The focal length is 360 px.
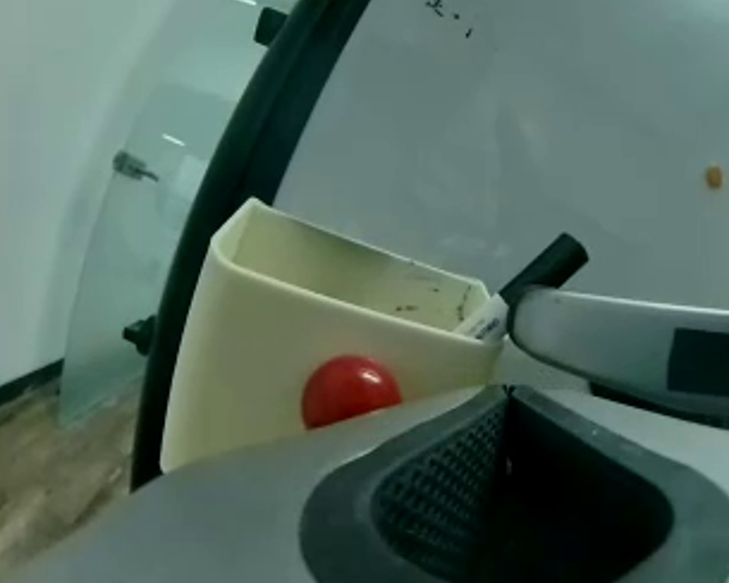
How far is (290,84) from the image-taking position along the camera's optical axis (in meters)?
0.22

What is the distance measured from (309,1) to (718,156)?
20.20 inches

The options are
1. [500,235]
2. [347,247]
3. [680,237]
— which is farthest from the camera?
[680,237]

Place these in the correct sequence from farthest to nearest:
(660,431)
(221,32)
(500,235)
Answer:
(221,32) → (500,235) → (660,431)

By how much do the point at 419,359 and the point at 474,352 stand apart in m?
0.02

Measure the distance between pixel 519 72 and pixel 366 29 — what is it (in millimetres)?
131

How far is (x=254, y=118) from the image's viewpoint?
0.711 ft

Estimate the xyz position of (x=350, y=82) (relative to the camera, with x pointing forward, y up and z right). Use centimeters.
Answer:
(23.0, 14.1, -1.8)

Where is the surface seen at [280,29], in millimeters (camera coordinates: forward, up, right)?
(214, 167, -68)

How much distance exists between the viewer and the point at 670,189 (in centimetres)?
28.4

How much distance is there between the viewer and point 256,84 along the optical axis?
214 mm

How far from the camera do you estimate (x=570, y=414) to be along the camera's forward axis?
83 millimetres

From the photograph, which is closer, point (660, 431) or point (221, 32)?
point (660, 431)

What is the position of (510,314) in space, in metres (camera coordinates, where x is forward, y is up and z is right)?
(0.133, -0.010, 0.055)

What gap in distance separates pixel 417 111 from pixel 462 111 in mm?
36

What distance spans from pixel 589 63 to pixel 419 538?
0.38 meters

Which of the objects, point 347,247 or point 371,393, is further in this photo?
point 347,247

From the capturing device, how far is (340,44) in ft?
0.74

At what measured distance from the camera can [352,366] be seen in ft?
0.41

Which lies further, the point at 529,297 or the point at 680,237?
the point at 680,237

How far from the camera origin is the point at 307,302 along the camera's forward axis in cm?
13.0

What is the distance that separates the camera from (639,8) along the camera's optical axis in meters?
0.25

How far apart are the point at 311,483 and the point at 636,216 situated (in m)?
0.36
